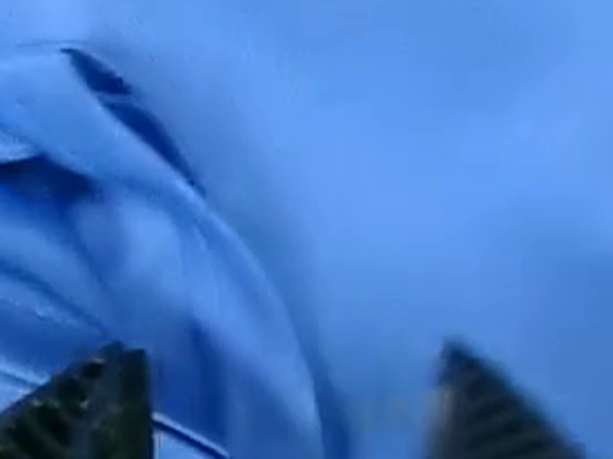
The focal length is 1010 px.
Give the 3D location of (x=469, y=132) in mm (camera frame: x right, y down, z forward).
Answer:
(29, -17, 182)

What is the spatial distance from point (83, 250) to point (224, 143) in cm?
3.1

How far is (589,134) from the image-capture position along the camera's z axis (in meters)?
0.183

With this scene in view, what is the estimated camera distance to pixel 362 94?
17.9cm

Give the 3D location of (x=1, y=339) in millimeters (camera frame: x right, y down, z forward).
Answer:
(-52, 19, 168)

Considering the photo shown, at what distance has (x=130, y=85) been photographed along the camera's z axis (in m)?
0.167

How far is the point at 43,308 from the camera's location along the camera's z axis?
17.0 centimetres

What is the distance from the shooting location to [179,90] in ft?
0.554

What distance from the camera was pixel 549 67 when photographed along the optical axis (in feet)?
0.591

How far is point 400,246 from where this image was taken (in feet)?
0.604

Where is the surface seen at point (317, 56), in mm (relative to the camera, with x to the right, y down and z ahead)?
(2, -30, 177)

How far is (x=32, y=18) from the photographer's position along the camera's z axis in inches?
6.54

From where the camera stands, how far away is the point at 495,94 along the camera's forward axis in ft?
0.594
